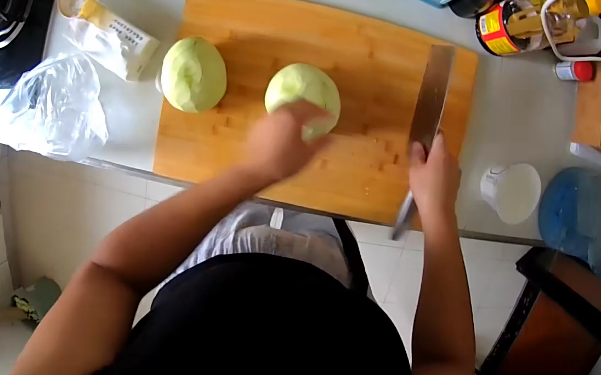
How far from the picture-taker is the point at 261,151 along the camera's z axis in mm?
363

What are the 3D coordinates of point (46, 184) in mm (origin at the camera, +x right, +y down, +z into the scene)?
(-1321, 9, 1387)

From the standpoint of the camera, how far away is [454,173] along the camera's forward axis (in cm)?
42.4

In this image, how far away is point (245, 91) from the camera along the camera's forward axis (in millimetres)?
541

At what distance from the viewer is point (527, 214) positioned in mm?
556

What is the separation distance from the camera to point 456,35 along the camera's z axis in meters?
0.571

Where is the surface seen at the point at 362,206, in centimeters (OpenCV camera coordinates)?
(11.4, 3.5, 61.0)

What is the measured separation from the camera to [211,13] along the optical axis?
50.6 centimetres

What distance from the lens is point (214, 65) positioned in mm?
479

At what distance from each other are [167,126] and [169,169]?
0.079 m

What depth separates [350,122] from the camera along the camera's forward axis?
1.842ft

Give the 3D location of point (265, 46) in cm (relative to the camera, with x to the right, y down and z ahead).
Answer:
(-5.7, -23.5, 52.4)

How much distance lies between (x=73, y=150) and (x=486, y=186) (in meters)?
0.763

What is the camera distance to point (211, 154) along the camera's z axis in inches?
22.39

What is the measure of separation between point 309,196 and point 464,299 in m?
0.318

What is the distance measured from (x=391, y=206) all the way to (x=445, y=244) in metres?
0.216
